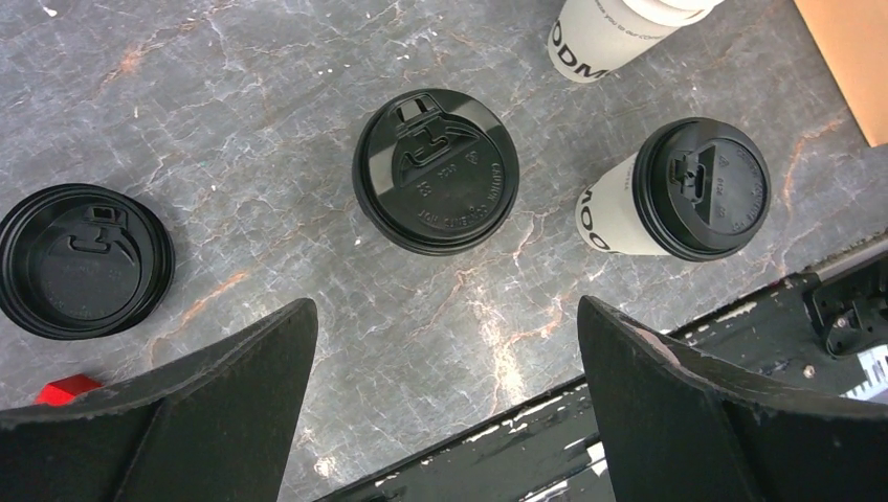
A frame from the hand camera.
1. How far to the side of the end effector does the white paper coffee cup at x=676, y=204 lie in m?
0.131 to the right
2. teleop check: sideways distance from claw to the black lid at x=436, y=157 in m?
0.005 to the left
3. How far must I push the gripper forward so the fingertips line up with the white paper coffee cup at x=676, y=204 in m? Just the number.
0.102
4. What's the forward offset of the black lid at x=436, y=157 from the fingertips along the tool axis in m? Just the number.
0.104
